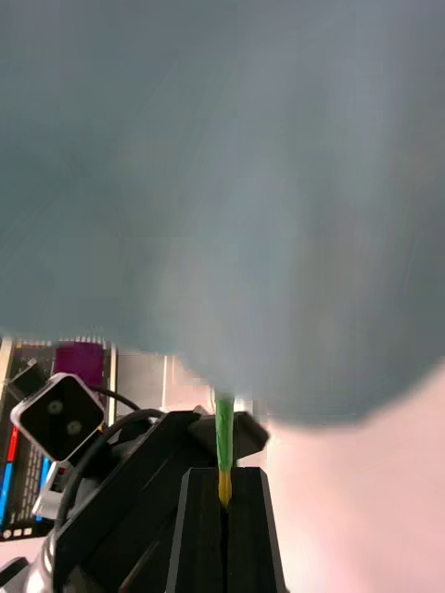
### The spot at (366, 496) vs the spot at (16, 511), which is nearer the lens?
the spot at (366, 496)

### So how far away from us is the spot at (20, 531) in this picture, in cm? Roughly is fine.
approximately 149 centimeters

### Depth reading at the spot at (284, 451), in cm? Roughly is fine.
approximately 58 centimeters

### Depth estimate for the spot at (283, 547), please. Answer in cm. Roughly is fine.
approximately 56 centimeters

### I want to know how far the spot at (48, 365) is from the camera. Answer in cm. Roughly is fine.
approximately 199 centimeters

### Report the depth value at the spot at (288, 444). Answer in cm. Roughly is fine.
approximately 56 centimeters

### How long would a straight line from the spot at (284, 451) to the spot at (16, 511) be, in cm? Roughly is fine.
approximately 148 centimeters

